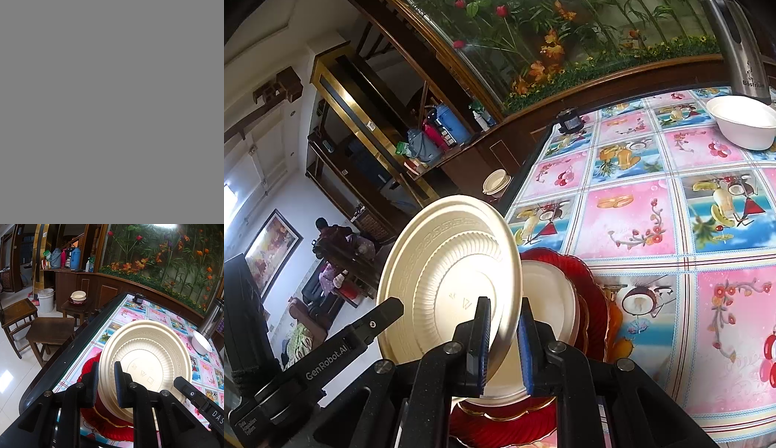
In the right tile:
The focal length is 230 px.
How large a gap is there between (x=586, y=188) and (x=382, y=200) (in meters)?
3.748

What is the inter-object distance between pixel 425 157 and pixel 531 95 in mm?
945

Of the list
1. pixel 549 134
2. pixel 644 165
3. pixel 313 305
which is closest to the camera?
pixel 644 165

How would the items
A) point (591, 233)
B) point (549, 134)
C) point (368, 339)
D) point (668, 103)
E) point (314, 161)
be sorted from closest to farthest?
point (368, 339), point (591, 233), point (668, 103), point (549, 134), point (314, 161)

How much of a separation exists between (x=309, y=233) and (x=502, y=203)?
4.739m

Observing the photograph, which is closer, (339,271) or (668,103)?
(668,103)

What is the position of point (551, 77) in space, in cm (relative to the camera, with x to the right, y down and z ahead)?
(29.8, -86.2, 110.4)

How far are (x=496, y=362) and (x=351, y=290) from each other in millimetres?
3299

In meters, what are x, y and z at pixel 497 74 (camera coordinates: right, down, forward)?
(-0.014, -0.967, 1.237)

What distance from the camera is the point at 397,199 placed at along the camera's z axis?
374.0cm

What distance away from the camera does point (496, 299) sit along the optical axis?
0.149 m

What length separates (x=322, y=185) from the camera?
3.405 meters

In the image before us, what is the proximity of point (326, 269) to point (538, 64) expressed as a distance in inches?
127.14

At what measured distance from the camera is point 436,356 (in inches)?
2.68

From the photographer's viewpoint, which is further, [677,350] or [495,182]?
[495,182]

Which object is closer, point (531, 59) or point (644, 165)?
point (644, 165)

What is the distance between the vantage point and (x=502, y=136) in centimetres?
145.4

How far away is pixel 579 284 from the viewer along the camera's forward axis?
0.181m

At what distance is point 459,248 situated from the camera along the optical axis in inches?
7.29

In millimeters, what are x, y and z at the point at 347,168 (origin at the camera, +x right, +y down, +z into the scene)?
(-2442, -960, 2987)

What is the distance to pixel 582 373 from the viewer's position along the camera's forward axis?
58 mm

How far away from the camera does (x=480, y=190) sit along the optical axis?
1733 mm

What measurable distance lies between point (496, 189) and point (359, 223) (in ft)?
12.210
